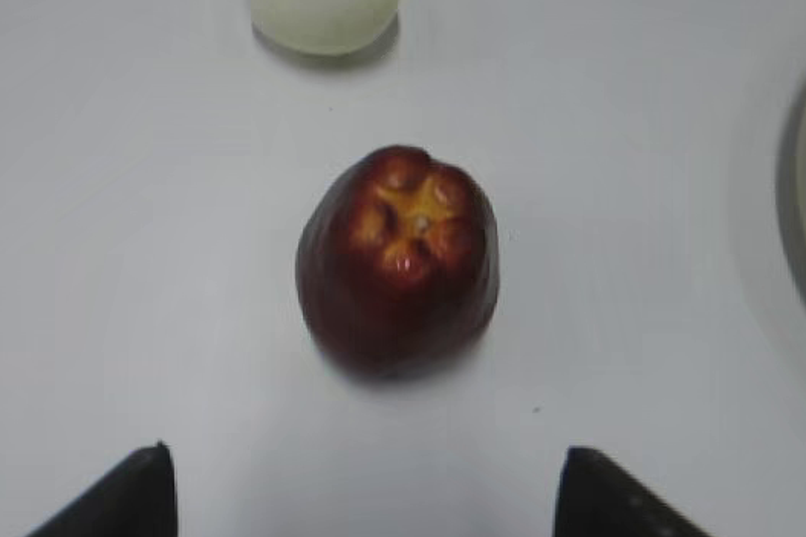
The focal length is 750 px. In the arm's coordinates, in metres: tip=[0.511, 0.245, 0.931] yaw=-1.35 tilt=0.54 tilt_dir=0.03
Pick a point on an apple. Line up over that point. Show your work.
Apple: pixel (398, 259)
Going straight down, the gripper lands at: (310, 465)
Gap right in the image ≈ 0.020 m
Gap up in the image ≈ 0.062 m
Image right, in the arm's axes = (cos(yaw), sin(yaw)) = (cos(-1.35), sin(-1.35)) = (0.219, -0.976)
Image up, in the arm's axes = (-sin(yaw), cos(yaw)) = (0.976, 0.219)
Move = gap right × image right + gap up × image up = 0.020 × (0.219, -0.976) + 0.062 × (0.976, 0.219) = (0.065, -0.006) m
New position = tip + move = (0.511, 0.245) + (0.065, -0.006) = (0.576, 0.239) m
Length of the move = √(0.065² + (-0.006)²) = 0.065 m
Already lined up (within 0.02 m)? 0.065 ≥ 0.02, so no
